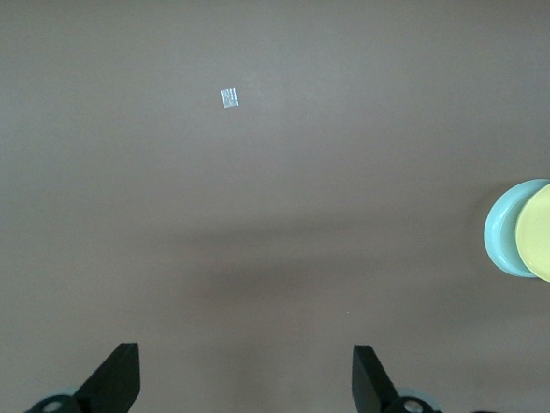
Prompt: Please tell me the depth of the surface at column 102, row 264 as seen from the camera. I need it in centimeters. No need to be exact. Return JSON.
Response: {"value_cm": 66}

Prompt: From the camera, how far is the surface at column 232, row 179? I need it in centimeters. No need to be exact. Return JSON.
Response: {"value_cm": 63}

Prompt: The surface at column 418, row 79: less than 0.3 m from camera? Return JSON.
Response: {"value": false}

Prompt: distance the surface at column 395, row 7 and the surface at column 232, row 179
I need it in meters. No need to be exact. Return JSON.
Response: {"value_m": 0.38}

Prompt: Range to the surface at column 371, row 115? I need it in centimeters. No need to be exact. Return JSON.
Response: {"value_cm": 62}

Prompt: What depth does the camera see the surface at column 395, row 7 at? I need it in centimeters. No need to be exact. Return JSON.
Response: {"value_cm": 59}

